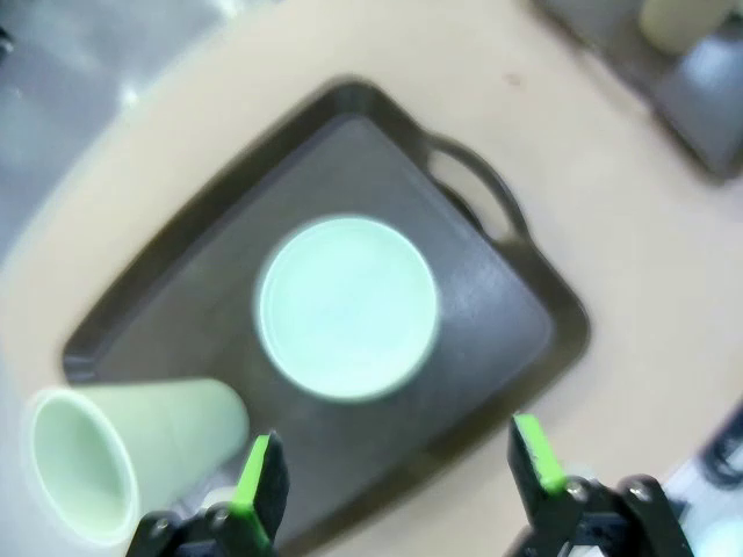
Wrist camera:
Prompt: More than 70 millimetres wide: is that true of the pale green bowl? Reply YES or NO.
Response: YES

